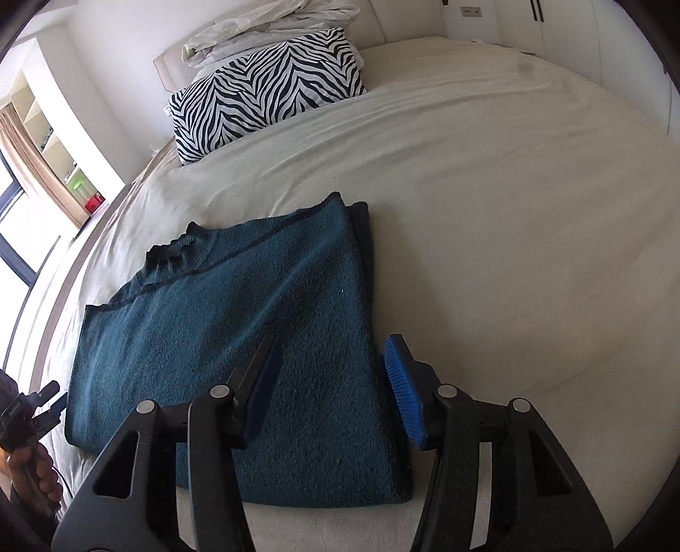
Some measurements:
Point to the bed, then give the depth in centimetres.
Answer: (510, 254), 17.5 cm
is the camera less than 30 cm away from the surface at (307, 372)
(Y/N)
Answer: Y
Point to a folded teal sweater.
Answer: (238, 331)
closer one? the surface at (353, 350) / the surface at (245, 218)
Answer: Closer: the surface at (353, 350)
